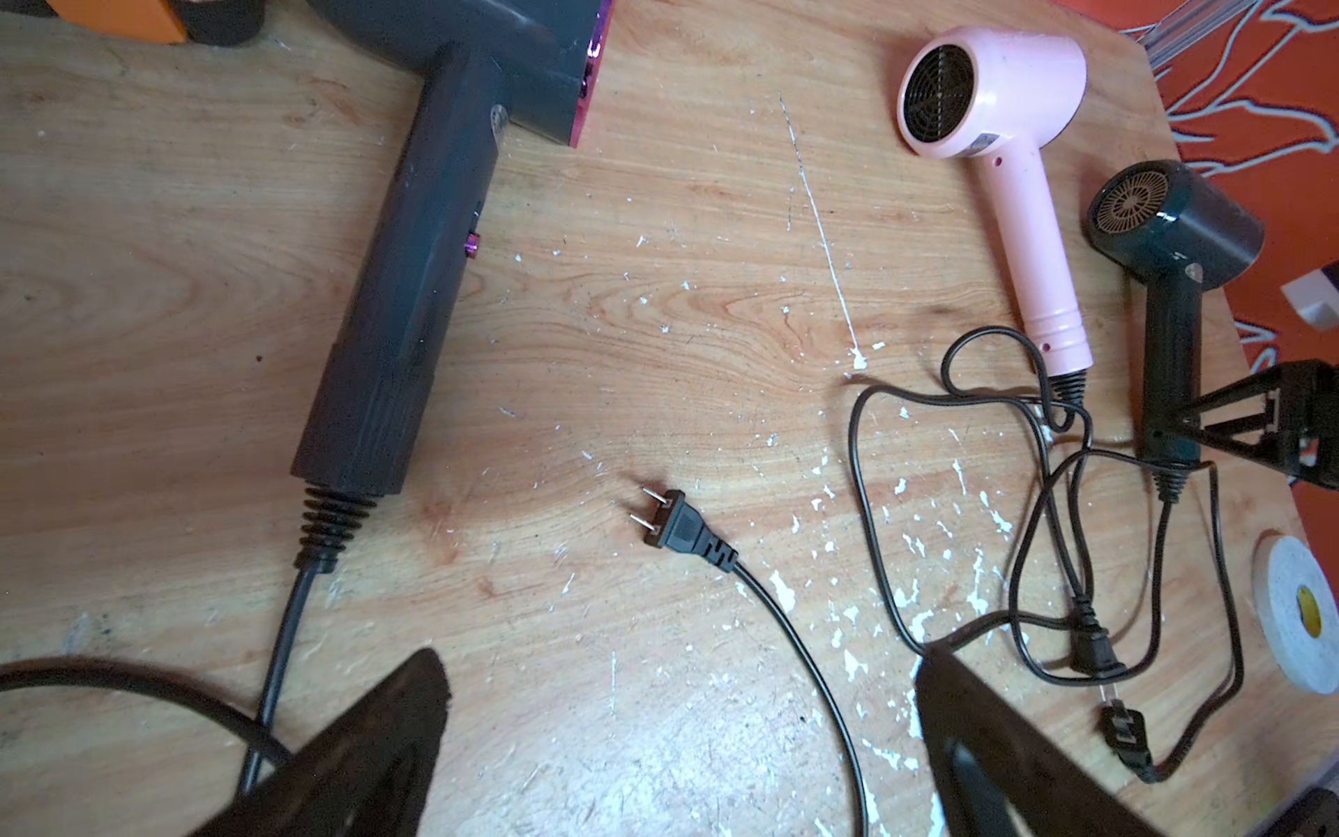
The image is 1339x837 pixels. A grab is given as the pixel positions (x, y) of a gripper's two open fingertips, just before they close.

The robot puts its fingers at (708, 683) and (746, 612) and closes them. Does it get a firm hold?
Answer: No

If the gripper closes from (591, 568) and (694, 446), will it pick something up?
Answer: No

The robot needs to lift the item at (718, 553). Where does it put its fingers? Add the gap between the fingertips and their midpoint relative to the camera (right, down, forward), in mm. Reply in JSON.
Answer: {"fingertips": [[697, 589], [737, 529]], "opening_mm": 34, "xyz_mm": [20, 70, 228]}

